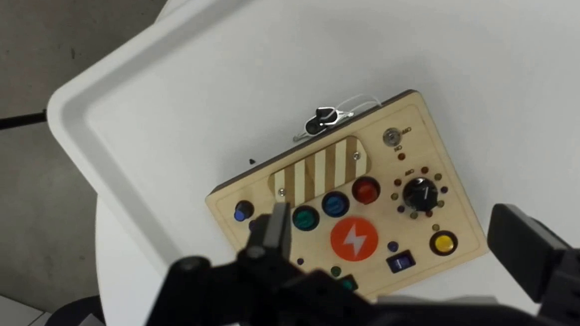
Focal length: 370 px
> Planning a pinch grasp on the orange button at (x=353, y=233): how wide is it?
4 cm
